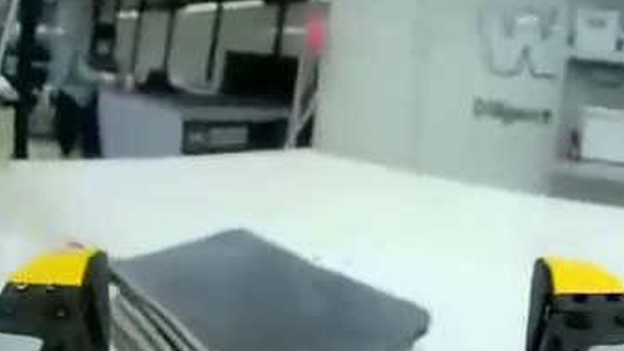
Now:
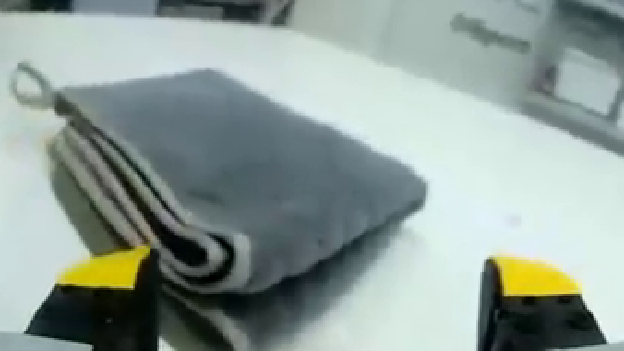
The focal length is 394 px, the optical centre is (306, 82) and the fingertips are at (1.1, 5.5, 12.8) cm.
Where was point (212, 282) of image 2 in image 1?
out of view
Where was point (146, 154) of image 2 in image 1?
[184, 320]
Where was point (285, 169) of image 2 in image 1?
[299, 320]
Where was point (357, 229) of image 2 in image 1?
out of view
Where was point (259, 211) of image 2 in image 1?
out of view
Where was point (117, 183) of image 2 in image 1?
[165, 344]
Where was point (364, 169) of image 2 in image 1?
[369, 311]
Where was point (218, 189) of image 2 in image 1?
[244, 345]
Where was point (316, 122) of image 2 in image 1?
[328, 271]
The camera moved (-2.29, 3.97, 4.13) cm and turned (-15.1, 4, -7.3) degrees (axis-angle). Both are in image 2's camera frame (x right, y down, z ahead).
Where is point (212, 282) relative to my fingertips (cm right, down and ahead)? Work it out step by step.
Match in image 1: out of view, so can't triangulate
Estimated depth ≈ 11.0 cm
Right of the camera ≈ -3.0 cm
Down from the camera ≈ 6.3 cm
From the fingertips = (right, down, depth) - fingertips = (-3.0, 6.3, 11.0) - (1.1, 5.5, 12.8) = (-4.1, 0.8, -1.8) cm
Between the fingers? maybe
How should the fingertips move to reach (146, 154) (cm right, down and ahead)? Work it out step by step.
Match in image 1: (184, 320)
Lens distortion: too large to triangulate
Estimated depth ≈ 16.1 cm
Right of the camera ≈ -7.0 cm
Down from the camera ≈ 3.2 cm
From the fingertips = (right, down, depth) - fingertips = (-7.0, 3.2, 16.1) - (1.1, 5.5, 12.8) = (-8.1, -2.3, 3.3) cm
Between the fingers? no
